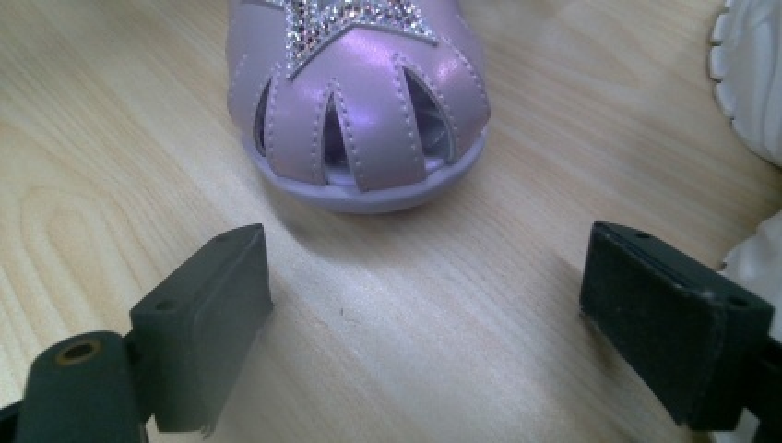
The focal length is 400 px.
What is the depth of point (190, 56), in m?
0.150
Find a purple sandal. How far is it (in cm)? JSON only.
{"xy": [360, 102], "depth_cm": 8.7}
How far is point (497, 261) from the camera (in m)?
0.108
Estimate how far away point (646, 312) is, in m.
0.069
